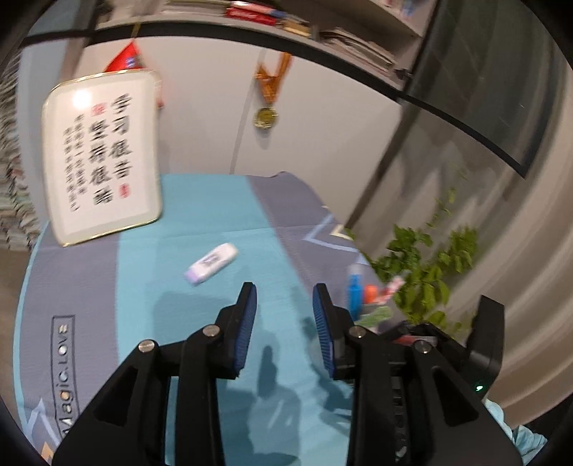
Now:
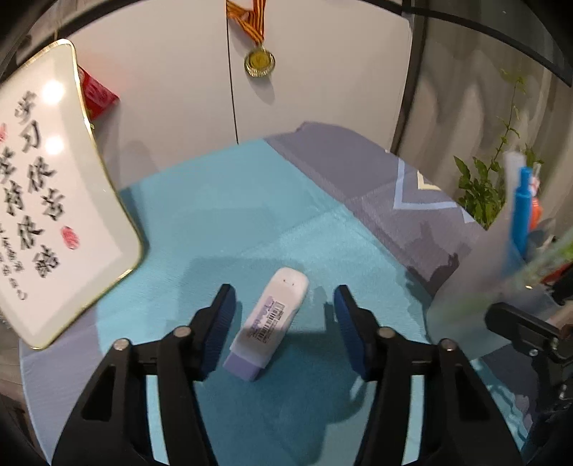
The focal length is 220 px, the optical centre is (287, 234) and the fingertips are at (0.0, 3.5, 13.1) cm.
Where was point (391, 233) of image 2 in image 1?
[293, 251]
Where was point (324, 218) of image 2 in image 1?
[257, 231]
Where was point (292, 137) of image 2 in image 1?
[264, 180]
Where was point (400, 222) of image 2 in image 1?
[303, 247]
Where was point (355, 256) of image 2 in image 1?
[266, 254]
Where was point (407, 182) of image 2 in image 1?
[325, 228]
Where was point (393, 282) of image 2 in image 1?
[283, 272]
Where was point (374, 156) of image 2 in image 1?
[310, 207]
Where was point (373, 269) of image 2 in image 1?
[274, 262]
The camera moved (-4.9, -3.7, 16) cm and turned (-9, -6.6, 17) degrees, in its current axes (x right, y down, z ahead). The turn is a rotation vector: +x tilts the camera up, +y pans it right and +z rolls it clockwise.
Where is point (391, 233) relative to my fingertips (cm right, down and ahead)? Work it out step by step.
Same point in image 1: (293, 251)
Lens distortion: too large to triangulate
Depth by eye ≈ 19.0 cm
Right of the camera ≈ 9.8 cm
Down from the camera ≈ -0.1 cm
From the fingertips = (right, down, depth) - fingertips = (9.8, -0.1, 19.0) - (0.0, 3.5, 13.1) = (9.8, -3.6, 5.9) cm
Between the fingers? no
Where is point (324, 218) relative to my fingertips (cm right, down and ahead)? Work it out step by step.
Same point in image 1: (257, 231)
Lens distortion: small
Corrected for the turn = (257, 231) rotated by (9, 6.6, -17) degrees = (277, 202)
Disparity in x = 277 - 324 = -47 px
Pixels from centre = 277 - 287 = -10 px
Depth = (focal length × move right - pixels from centre × move ahead) / disparity = (220 × (-4.9) - (-10) × 16) / (-47) = (-1078 - (-160)) / (-47) = -918 / (-47) = 19.5 cm
Right of the camera = (x - centre x) × depth / focal length = (324 - 287) × 19.5 / 220 = 3.3 cm
Down from the camera = (y - centre y) × depth / focal length = (218 - 234) × 19.5 / 220 = -1.4 cm
From the fingertips = (right, down, depth) - fingertips = (3.3, -1.4, 19.5) - (0.0, 3.5, 13.1) = (3.3, -4.9, 6.4) cm
Between the fingers? no
